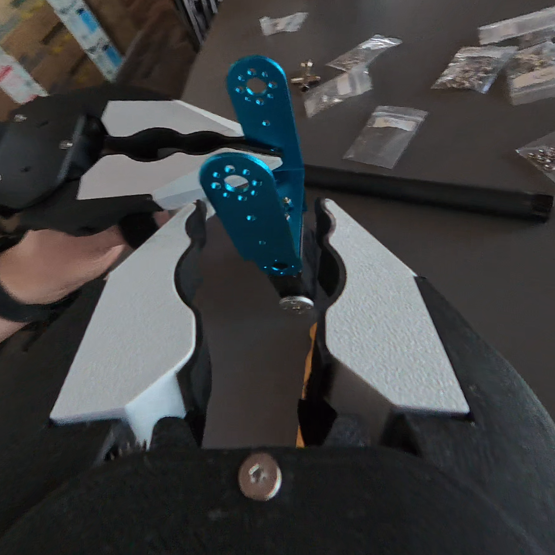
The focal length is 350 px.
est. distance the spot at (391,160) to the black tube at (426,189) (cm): 5
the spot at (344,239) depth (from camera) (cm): 11
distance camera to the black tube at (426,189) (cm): 21
